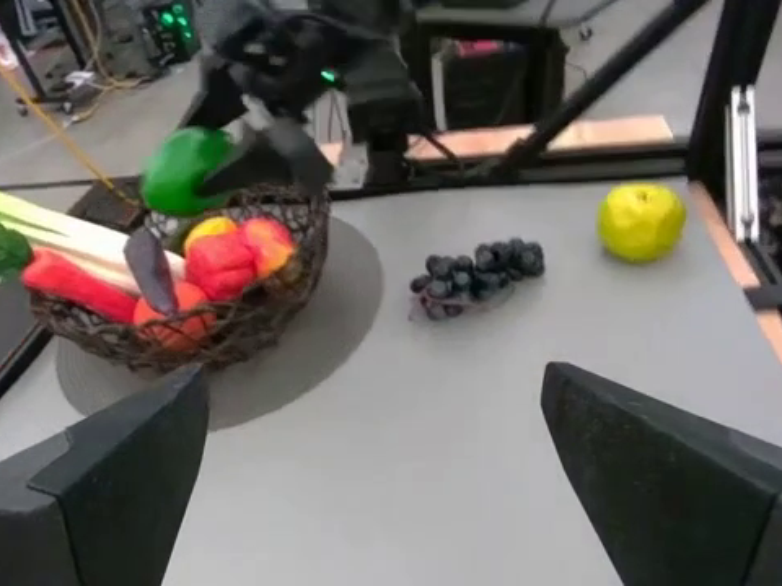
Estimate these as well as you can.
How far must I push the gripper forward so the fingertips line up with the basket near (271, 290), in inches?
It's 12.7 inches.
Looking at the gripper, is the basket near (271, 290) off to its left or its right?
Left, that's it.
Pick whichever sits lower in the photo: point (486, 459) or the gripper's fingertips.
Point (486, 459) is lower in the photo.
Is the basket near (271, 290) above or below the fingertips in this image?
In the image, the basket near (271, 290) is above the fingertips.
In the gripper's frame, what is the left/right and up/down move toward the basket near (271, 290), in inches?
It's 2.2 inches to the left and 3.6 inches down in the gripper's frame.
